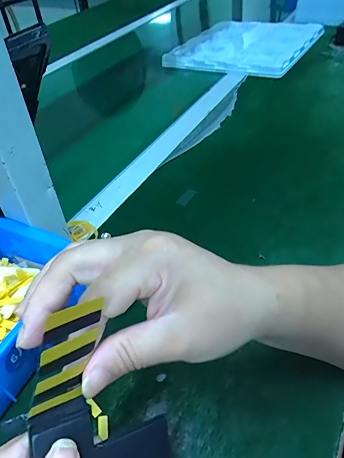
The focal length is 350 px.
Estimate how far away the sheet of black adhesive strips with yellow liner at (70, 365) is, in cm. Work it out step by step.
Edge pixels: (102, 298), (30, 418)
Actual size ≈ 6.1 cm
Apparent size = √((102 - 30)² + (418 - 298)²) = 140 px
Depth = focal length × actual size / apparent size = 350 × 6.1 / 140 = 15.2 cm
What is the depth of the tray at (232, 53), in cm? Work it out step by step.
Edge pixels: (162, 64), (323, 27)
Actual size ≈ 37.5 cm
Apparent size = √((323 - 162)² + (64 - 27)²) = 165 px
Depth = focal length × actual size / apparent size = 350 × 37.5 / 165 = 79.5 cm
